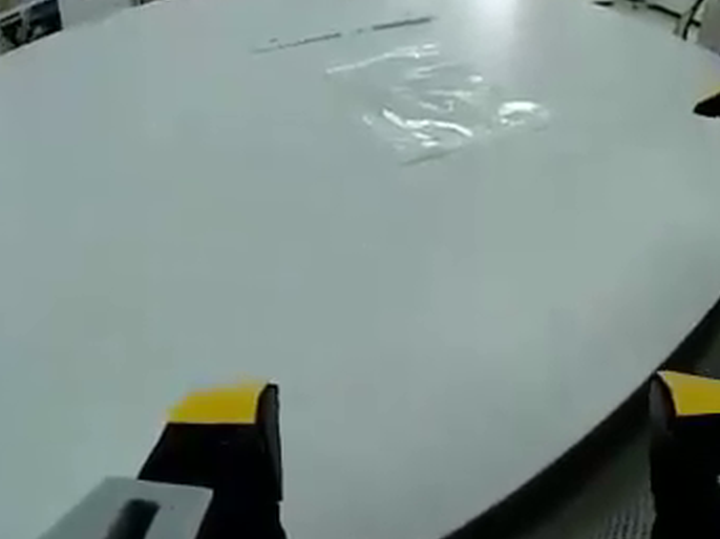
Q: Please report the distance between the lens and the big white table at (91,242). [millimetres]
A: The camera is 300 millimetres from the big white table at (91,242).
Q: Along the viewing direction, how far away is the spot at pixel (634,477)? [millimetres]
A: Roughly 164 millimetres.
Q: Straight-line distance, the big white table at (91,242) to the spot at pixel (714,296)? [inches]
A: ~17.5 inches
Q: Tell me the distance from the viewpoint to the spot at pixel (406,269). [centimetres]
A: Its depth is about 26.8 centimetres.
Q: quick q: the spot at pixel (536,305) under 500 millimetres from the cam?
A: yes
